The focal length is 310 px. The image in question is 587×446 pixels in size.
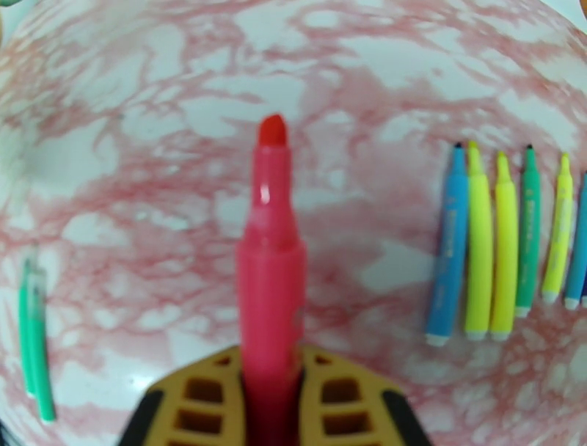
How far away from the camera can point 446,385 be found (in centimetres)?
13.9

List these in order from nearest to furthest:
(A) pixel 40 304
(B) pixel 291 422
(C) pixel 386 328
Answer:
(B) pixel 291 422, (C) pixel 386 328, (A) pixel 40 304

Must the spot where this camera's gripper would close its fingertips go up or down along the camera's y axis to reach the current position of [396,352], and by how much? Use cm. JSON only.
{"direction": "down", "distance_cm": 3.0}

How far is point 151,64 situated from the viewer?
222mm

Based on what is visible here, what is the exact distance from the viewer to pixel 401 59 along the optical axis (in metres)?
0.196

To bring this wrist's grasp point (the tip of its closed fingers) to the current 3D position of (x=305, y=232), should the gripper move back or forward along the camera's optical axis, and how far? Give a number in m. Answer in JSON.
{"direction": "forward", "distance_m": 0.083}

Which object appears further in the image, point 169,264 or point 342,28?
point 342,28

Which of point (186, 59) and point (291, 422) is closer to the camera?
point (291, 422)

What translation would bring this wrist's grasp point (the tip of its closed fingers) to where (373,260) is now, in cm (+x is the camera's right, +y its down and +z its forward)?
(5.1, -2.2, 7.5)

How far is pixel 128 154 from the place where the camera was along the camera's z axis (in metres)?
0.201

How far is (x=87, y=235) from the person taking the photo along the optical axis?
0.189 metres

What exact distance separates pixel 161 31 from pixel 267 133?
24.6 cm

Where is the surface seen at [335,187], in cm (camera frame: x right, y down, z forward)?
(3.4, -1.5, 17.7)

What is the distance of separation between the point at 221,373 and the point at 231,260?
10.5 centimetres

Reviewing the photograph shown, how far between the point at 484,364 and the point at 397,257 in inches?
3.84

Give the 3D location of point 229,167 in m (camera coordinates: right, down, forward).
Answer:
(-0.030, -0.028, 0.188)

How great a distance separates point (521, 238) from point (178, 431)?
0.205 metres

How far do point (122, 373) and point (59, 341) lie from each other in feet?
0.213

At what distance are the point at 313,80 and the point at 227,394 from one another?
0.636ft

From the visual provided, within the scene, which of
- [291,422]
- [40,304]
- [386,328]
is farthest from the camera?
[40,304]

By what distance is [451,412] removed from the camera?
0.133m

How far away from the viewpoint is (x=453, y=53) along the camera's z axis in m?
0.194

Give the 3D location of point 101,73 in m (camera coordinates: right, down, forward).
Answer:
(-0.166, -0.130, 0.230)

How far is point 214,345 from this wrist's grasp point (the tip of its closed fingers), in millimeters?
86

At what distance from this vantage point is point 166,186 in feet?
0.623

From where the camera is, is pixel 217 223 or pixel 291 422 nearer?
pixel 291 422

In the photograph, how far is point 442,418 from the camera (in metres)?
0.133
